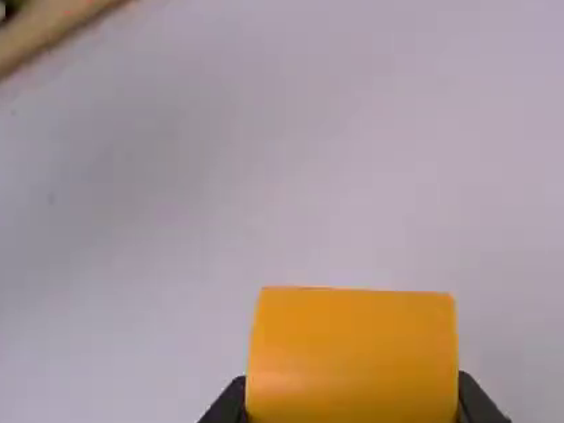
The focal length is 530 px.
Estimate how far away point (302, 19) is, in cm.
30.3
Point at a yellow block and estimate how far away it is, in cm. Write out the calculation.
Position in the image: (352, 383)
Opposite edges: (246, 406), (455, 409)
Apparent size = √((455 − 246)² + (409 − 406)²) = 209 px
True size ≈ 3.1 cm
Distance from the camera = focal length × true size / apparent size = 530 × 3.1 / 209 = 7.9 cm
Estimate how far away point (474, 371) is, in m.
0.224
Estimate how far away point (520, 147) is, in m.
0.251
